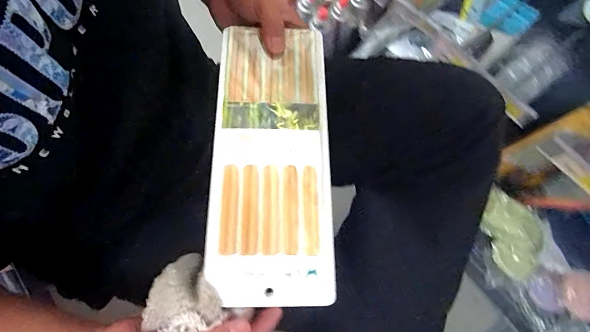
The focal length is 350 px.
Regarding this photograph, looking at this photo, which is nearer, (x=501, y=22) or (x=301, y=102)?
(x=301, y=102)

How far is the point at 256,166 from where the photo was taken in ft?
1.027

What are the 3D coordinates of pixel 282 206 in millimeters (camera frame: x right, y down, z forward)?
(-11, 36, 305)

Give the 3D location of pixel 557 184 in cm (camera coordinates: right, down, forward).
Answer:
(53.0, 3.7, 70.2)

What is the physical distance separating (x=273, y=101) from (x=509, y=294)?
794mm

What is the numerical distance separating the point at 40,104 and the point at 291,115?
19.6 cm

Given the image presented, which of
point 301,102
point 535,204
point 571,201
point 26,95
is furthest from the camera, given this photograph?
point 535,204

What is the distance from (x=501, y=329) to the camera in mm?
927

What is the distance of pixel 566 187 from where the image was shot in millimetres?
683

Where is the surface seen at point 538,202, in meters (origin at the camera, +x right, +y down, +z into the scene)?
(0.533, 0.079, 0.761)

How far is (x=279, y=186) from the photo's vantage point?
31.1 centimetres

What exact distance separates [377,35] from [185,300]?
2.581 ft

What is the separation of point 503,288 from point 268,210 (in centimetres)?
77.0

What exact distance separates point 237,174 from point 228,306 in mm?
111

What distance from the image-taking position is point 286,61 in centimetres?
36.6

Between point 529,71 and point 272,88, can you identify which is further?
point 529,71

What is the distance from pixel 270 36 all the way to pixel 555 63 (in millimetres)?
562

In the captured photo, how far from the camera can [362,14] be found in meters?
0.918

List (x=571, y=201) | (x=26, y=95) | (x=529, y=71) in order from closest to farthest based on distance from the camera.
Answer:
(x=26, y=95)
(x=529, y=71)
(x=571, y=201)

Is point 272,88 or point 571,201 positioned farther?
point 571,201

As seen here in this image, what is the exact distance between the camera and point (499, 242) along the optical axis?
2.636 feet

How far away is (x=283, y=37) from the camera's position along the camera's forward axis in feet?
1.209

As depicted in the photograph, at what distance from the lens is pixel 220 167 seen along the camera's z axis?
0.319 meters
